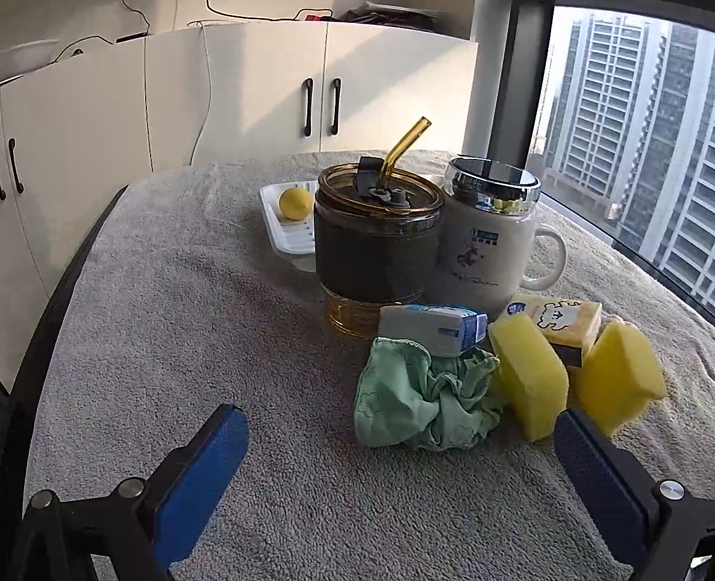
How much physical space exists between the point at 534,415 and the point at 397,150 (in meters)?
0.183

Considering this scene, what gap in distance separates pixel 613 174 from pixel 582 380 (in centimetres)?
139.0

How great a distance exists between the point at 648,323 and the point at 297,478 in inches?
14.58

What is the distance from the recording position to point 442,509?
16.9cm

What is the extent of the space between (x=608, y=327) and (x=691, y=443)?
0.439ft

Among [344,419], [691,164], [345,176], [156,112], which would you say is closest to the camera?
[344,419]

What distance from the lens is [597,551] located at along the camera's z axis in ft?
0.439

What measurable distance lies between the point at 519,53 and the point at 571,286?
2.346 feet

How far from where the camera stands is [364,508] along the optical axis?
0.170m

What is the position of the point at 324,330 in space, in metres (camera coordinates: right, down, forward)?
(-0.026, 0.030, 0.284)

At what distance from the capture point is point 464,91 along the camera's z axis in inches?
32.22

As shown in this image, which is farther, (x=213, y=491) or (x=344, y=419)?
(x=344, y=419)

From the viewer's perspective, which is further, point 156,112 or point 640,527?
point 156,112

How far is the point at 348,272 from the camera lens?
239mm

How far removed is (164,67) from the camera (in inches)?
22.73

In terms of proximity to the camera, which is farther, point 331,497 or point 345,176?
point 345,176

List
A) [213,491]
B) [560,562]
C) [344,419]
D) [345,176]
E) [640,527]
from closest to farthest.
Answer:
1. [640,527]
2. [213,491]
3. [560,562]
4. [344,419]
5. [345,176]

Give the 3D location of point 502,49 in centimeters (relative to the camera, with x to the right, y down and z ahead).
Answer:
(35.7, -63.5, 76.5)

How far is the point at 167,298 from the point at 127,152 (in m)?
0.555

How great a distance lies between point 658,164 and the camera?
96.1cm

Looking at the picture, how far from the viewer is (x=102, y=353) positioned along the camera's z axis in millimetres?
247

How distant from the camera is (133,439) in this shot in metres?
0.192

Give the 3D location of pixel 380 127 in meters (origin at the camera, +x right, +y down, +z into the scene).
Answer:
(0.047, -0.383, 0.816)
